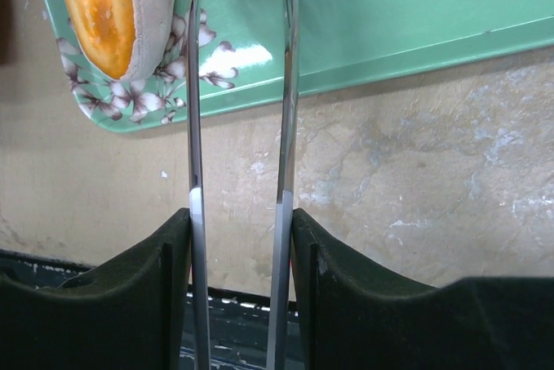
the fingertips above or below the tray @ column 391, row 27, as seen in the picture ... below
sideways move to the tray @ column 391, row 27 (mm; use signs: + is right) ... +80
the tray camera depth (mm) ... 189
